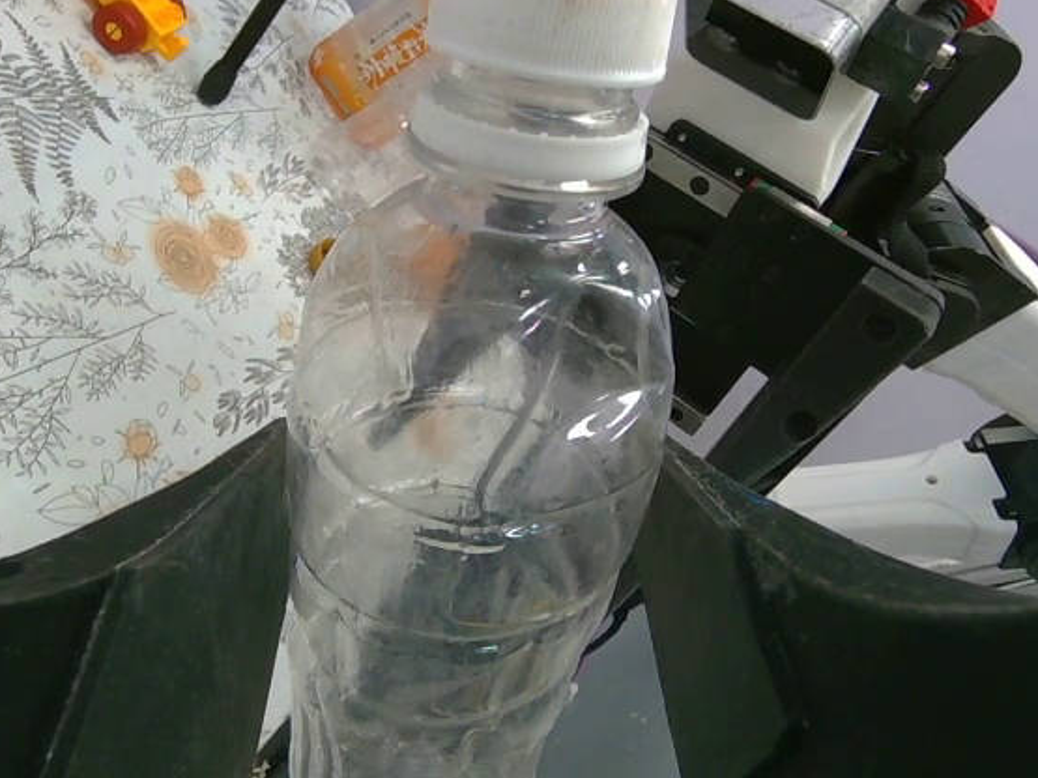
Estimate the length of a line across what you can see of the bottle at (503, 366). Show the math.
Physical span ≈ 6.1 cm
Opposite edges: (298, 364), (672, 368)
Span in the image = √((672 - 298)² + (368 - 364)²) = 374 px
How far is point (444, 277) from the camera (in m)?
0.104
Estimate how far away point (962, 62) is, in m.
0.236
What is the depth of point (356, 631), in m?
0.120
